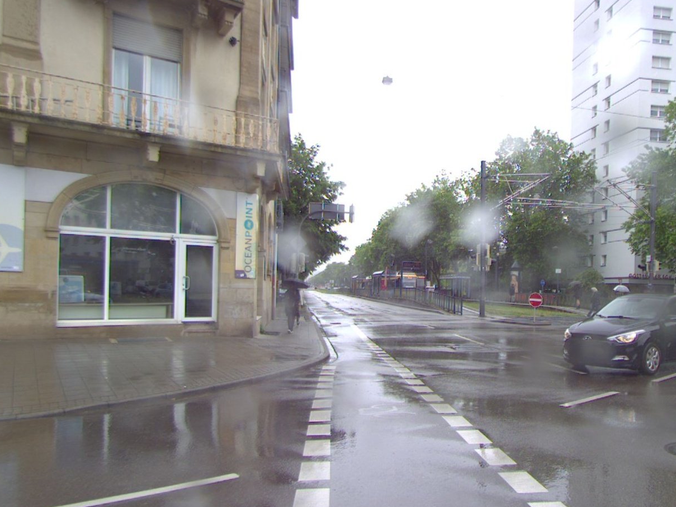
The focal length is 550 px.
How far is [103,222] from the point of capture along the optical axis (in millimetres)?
13804

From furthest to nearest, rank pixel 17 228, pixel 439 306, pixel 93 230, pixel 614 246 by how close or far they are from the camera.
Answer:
pixel 614 246, pixel 439 306, pixel 93 230, pixel 17 228

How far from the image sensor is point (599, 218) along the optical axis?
68153 mm

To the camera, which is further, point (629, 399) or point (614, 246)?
point (614, 246)

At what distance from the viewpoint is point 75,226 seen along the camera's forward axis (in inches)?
533

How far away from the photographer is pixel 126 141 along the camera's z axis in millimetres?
13766

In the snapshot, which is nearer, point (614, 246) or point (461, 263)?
point (614, 246)

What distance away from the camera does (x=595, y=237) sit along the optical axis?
6898 cm

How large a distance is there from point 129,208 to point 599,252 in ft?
218

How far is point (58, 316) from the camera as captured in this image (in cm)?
1335

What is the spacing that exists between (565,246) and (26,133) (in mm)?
66868

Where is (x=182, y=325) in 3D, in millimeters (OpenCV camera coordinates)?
(-3980, 1798, 14608)

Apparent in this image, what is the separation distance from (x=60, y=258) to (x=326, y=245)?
107 feet

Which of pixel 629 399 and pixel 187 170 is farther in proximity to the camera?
pixel 187 170

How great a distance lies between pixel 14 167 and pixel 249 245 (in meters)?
5.44

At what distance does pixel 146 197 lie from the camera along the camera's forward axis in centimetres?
1430

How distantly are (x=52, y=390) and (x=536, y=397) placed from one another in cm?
1805

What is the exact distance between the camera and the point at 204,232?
49.0 feet

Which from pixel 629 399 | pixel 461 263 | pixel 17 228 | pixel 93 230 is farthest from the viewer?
pixel 461 263

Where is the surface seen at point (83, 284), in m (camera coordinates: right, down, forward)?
(-5.95, 0.72, 13.61)

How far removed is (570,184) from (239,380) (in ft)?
234

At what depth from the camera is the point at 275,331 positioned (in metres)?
17.4

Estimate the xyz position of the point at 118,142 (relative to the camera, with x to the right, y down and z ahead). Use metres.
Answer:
(-5.16, -2.50, 13.81)
